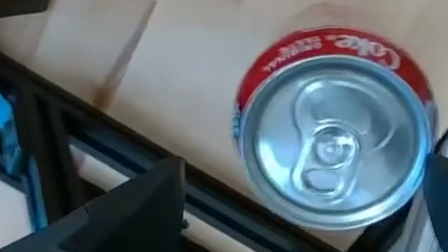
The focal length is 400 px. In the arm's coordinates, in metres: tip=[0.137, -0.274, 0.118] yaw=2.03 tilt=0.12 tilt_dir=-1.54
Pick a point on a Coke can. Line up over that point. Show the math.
Coke can: pixel (334, 115)
Spot straight below the gripper: (306, 162)
Gap right in the image ≈ 0.007 m
Gap up in the image ≈ 0.014 m
Image right, in the arm's axes = (cos(yaw), sin(yaw)) = (cos(2.03), sin(2.03)) = (-0.443, 0.896)
Image up, in the arm's axes = (-sin(yaw), cos(yaw)) = (-0.896, -0.443)
Move = gap right * image right + gap up * image up = 0.007 * (-0.443, 0.896) + 0.014 * (-0.896, -0.443) = (-0.016, 0.000) m
Goal = tip + move = (0.137, -0.274) + (-0.016, 0.000) = (0.121, -0.274) m
Length of the move = sqrt((-0.016)^2 + 0.000^2) = 0.016 m
Already lined up (within 0.02 m)? 0.016 < 0.02, so yes
